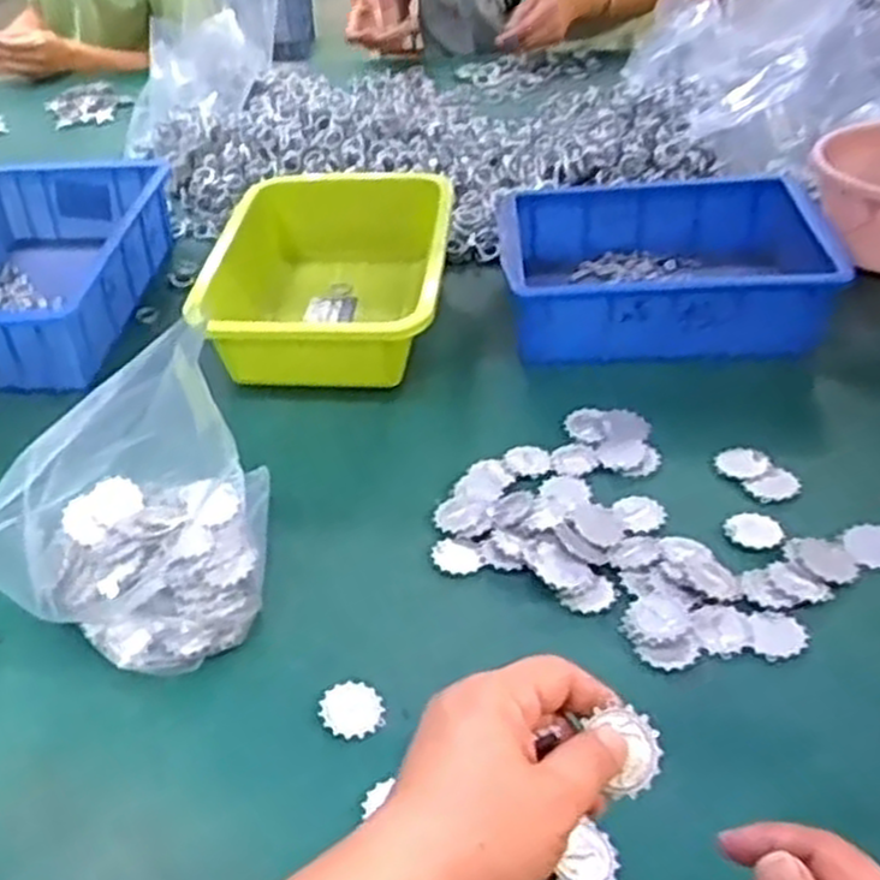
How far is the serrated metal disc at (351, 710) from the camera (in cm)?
52.9
